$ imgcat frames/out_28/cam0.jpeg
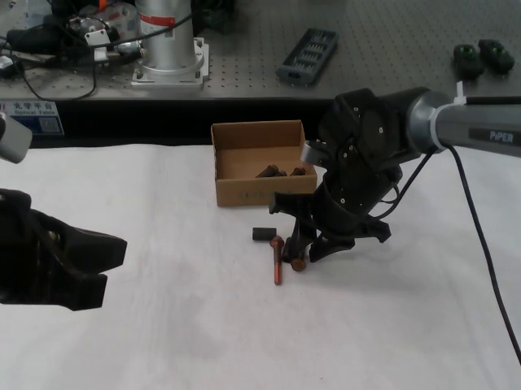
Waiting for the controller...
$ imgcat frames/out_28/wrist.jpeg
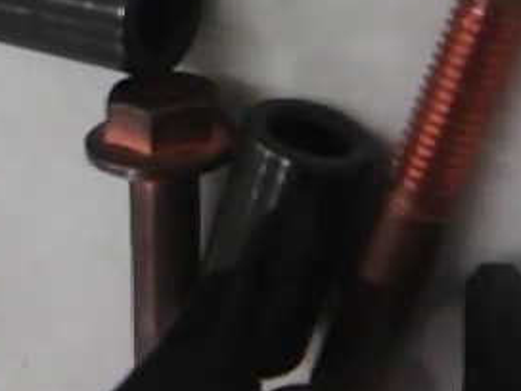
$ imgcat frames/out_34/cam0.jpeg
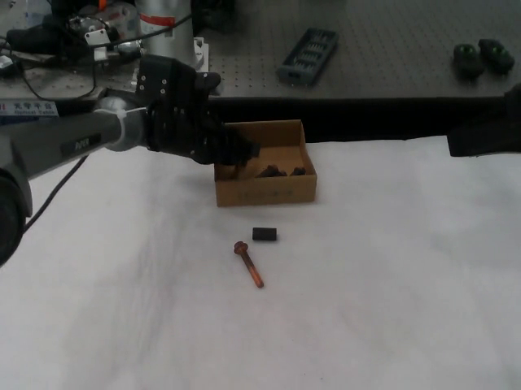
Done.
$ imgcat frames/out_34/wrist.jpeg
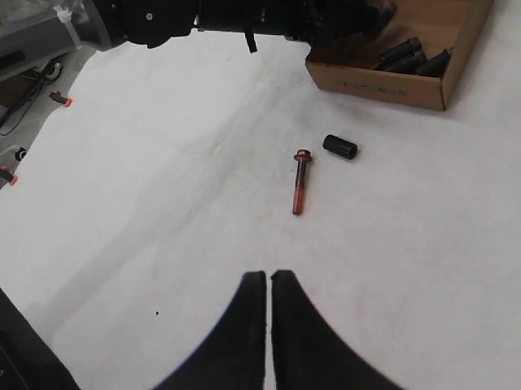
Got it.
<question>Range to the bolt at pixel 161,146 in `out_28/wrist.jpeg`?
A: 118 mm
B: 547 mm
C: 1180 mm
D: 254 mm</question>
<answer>A</answer>
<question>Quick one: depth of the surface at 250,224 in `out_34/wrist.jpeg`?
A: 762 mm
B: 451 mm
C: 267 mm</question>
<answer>B</answer>
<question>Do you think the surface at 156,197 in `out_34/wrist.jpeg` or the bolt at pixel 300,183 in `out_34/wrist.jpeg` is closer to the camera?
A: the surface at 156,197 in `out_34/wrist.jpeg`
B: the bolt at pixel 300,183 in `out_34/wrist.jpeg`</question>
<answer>B</answer>
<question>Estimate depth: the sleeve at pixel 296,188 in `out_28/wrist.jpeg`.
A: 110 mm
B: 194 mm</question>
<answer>A</answer>
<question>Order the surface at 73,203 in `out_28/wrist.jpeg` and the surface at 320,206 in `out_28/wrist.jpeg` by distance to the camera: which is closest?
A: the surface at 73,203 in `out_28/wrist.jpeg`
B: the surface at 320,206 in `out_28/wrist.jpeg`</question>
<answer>B</answer>
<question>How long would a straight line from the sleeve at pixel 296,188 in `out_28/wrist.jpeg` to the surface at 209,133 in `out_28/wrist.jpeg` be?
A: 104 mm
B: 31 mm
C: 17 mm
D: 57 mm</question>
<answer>C</answer>
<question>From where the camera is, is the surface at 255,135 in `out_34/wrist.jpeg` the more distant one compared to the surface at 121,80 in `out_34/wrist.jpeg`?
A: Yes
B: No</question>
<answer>B</answer>
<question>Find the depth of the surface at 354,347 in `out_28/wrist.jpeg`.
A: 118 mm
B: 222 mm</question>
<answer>A</answer>
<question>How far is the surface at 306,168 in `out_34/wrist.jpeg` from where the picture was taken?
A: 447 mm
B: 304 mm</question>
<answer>A</answer>
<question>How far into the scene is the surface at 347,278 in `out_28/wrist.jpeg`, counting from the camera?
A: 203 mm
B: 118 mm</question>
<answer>B</answer>
